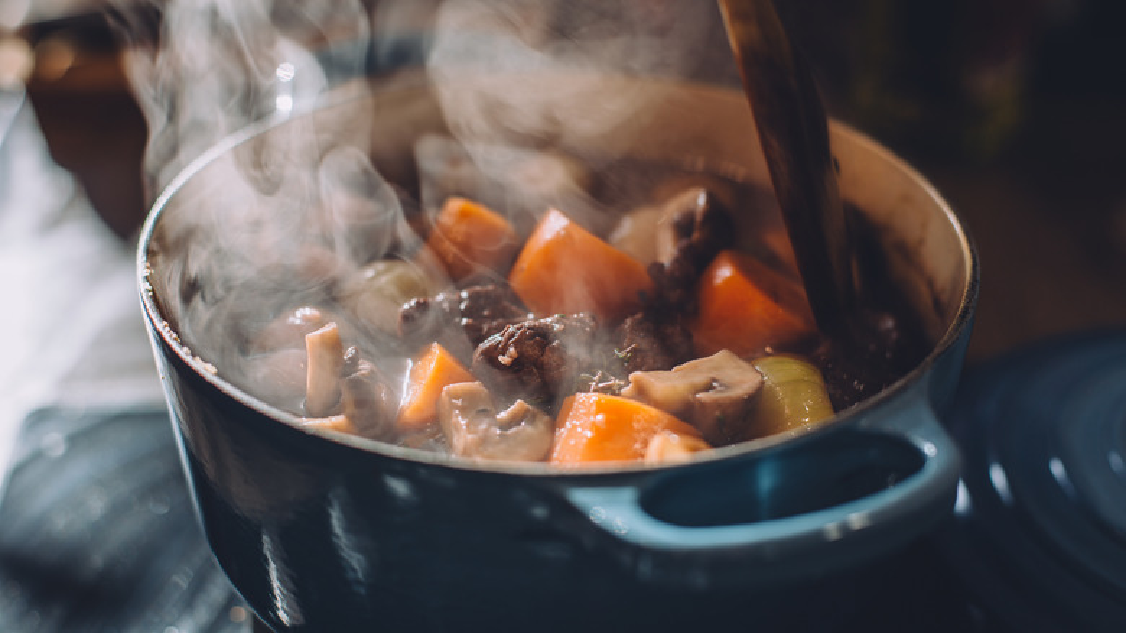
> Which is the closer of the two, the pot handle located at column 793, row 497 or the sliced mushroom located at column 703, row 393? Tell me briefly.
It looks like the pot handle is nearer.
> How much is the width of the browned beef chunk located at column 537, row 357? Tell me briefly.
Just about 2.8 cm.
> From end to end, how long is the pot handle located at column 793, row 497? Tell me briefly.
Around 8.6 cm, longest side.
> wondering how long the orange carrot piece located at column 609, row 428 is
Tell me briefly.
It measures roughly 4.1 cm.
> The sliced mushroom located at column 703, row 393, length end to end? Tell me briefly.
Around 3.9 cm long.
